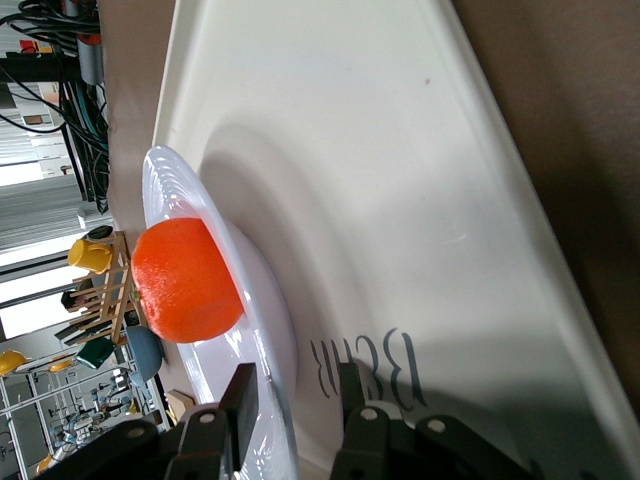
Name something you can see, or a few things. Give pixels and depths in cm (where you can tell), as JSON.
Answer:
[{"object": "orange", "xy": [185, 280], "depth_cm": 20.2}, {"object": "plate", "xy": [265, 300]}]

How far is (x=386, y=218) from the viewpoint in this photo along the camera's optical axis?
0.12 m

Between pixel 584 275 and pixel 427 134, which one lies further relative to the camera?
pixel 427 134

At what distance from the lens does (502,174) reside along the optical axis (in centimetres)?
8.3

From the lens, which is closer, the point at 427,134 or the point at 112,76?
the point at 427,134

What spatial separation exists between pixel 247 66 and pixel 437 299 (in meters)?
0.13

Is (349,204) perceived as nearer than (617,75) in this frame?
No

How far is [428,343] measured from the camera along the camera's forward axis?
12.1 cm

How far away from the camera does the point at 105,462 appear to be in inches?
3.74

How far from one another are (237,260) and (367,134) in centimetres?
7.0

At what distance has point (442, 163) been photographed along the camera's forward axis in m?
0.10

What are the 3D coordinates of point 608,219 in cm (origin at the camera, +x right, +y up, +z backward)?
(5.5, 0.4, -7.4)

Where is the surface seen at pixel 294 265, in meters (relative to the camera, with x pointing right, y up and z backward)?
(-0.013, -0.011, -0.186)

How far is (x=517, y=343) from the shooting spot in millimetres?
94

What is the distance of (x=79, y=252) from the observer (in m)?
0.88

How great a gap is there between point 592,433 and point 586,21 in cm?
8.3

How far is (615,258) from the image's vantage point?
7.4cm

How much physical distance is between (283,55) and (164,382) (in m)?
1.02
